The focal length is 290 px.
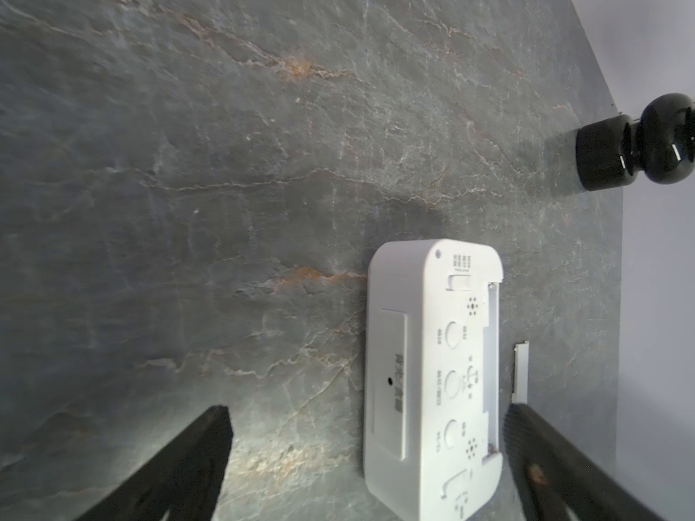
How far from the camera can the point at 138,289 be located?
4.42 inches

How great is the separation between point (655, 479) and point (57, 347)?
79.4 centimetres

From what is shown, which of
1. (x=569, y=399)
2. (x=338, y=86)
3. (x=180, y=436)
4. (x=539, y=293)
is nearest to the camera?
(x=180, y=436)

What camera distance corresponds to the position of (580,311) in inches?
15.59

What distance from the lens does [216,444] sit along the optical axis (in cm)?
9.0

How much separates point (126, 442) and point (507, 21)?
0.415m

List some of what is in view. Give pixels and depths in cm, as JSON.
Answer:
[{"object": "cover strip", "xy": [521, 372], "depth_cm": 28.1}]

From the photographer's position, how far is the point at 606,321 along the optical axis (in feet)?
1.552

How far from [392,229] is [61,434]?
0.546 feet

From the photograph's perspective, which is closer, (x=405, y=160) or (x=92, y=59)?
(x=92, y=59)

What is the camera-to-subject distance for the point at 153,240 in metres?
0.115

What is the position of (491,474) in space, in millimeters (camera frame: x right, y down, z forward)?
(82, 113, 163)

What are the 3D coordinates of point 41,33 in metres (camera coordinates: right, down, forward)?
(-0.099, -0.069, 0.099)

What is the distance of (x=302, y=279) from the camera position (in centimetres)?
15.1

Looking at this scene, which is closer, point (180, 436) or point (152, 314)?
point (180, 436)

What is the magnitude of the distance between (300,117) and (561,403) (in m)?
0.419

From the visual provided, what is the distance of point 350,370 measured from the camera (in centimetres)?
16.7

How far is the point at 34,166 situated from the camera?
0.320ft
